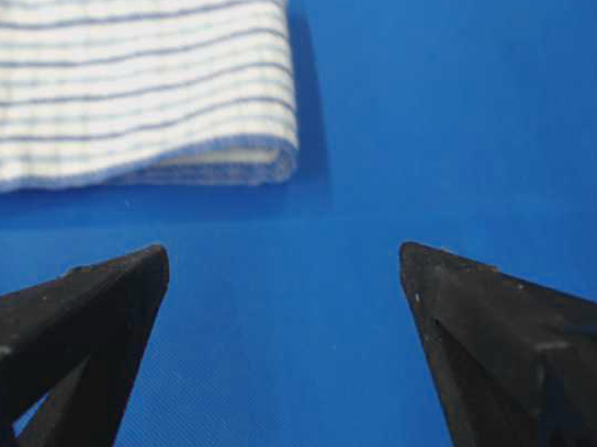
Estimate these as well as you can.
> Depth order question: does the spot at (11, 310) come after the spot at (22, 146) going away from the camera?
no
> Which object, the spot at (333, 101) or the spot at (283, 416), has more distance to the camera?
the spot at (333, 101)
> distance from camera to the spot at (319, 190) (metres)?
approximately 0.349 m
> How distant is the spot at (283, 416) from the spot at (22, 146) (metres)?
approximately 0.180 m
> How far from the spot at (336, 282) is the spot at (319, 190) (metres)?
approximately 0.053 m
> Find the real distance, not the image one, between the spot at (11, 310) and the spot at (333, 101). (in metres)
approximately 0.306 m
